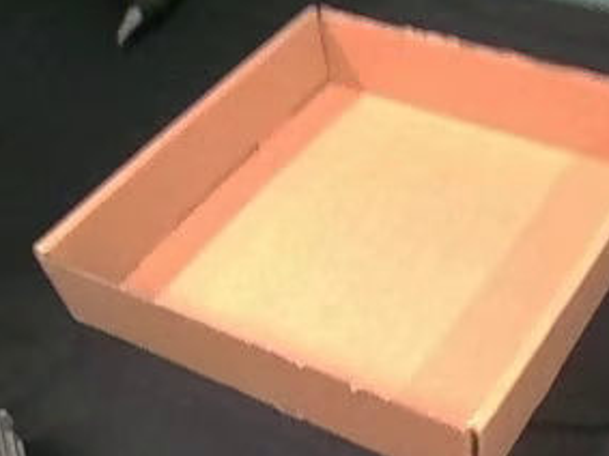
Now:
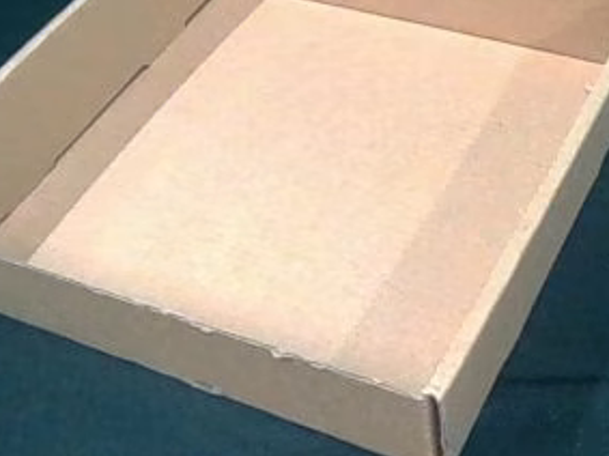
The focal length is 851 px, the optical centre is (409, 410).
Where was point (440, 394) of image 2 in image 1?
[479, 429]
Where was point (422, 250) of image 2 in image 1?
[474, 315]
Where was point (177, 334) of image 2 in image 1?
[275, 367]
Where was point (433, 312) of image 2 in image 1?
[480, 366]
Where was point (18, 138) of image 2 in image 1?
[153, 202]
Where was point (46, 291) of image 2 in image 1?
[173, 326]
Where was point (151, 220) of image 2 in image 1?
[254, 275]
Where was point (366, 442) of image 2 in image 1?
out of view
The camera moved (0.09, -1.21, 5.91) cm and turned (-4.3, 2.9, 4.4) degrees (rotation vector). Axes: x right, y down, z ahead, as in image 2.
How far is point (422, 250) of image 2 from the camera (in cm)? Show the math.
Match in image 1: (474, 315)
Lens distortion: small
Corrected for the turn = (474, 315) rotated by (4.3, -2.9, -4.4) degrees = (421, 247)
Disparity in y = 247 - 250 = -3 px, too small to triangulate
Depth ≈ 28.9 cm
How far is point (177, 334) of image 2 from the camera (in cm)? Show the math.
Match in image 1: (275, 367)
Lens distortion: small
Corrected for the turn = (275, 367) rotated by (4.3, -2.9, -4.4) degrees = (224, 314)
Disparity in x = 224 - 177 = 47 px
Pixels from centre = 224 - 409 = -185 px
Depth = (focal length * move right - pixels from centre * move ahead) / disparity = (851 * 0.09 - (-185) * 5.91) / 47 = (76.59 - (-1093.35)) / 47 = 1169.94 / 47 = 24.9 cm
